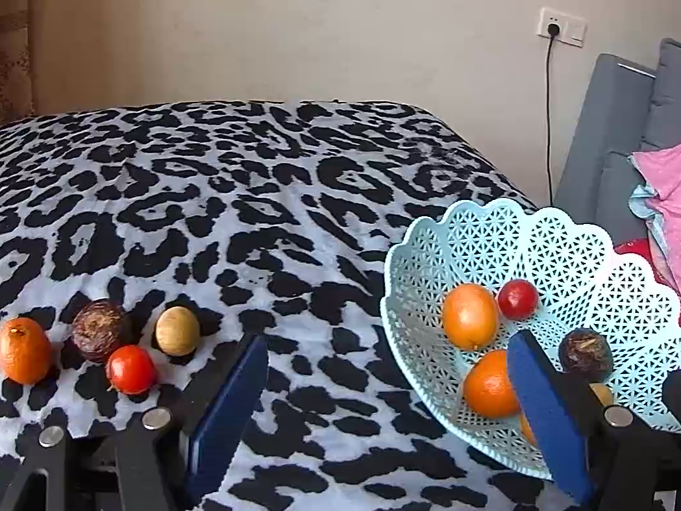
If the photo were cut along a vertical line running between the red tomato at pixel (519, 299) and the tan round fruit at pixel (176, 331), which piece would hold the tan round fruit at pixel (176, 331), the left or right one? Left.
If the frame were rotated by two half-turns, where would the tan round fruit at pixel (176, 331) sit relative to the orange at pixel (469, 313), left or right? Left.
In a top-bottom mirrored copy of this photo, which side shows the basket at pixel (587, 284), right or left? Right.
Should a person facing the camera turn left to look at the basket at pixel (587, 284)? Yes.
